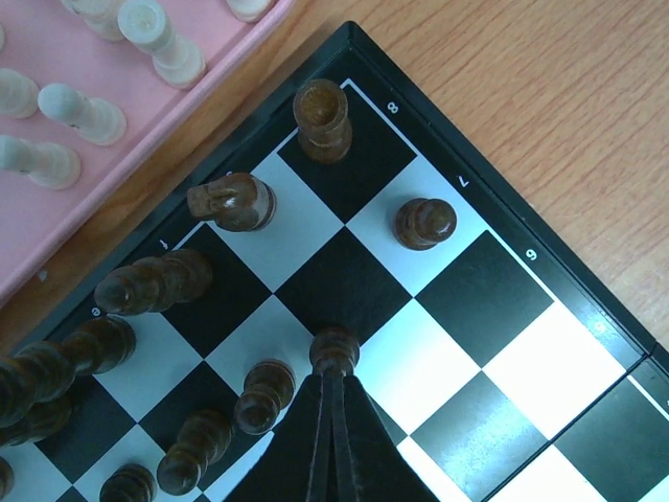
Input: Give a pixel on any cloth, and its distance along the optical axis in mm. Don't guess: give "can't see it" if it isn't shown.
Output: can't see it
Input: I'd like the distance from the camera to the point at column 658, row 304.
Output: 142 mm.
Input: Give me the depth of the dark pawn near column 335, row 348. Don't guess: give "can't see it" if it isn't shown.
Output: 117 mm.
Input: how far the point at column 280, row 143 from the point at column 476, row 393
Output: 100 mm.
